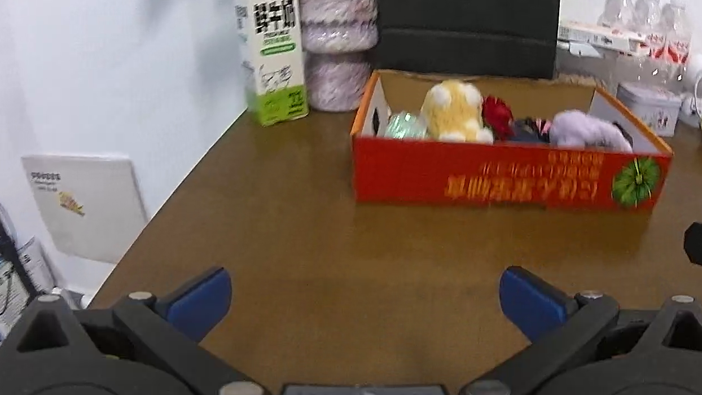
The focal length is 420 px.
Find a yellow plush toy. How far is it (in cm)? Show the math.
Pixel: (451, 109)
Endpoints: (421, 109), (481, 112)
Size in the image = √((481 − 421)² + (112 − 109)²) = 60 px
True size ≈ 6.0 cm
Depth = focal length × true size / size in the image = 420 × 6.0 / 60 = 42.0 cm
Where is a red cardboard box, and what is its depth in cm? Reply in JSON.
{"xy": [394, 170], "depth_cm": 38.1}
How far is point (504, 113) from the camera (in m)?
0.424
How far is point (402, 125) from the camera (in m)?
0.431
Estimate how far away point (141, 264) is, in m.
0.320
